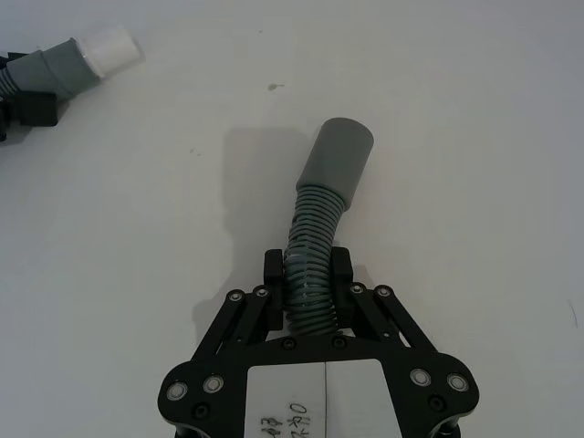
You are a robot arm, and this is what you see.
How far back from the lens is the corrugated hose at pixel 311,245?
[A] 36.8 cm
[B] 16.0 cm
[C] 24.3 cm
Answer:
[B] 16.0 cm
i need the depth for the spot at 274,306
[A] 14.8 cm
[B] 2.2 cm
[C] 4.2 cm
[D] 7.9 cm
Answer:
[A] 14.8 cm
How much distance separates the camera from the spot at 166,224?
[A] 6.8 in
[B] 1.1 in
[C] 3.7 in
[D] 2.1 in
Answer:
[A] 6.8 in
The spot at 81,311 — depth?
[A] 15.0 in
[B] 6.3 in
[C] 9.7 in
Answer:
[B] 6.3 in
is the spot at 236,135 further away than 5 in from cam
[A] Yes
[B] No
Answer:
[A] Yes
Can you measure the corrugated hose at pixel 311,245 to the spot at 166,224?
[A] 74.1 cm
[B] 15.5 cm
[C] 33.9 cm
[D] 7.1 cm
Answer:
[D] 7.1 cm
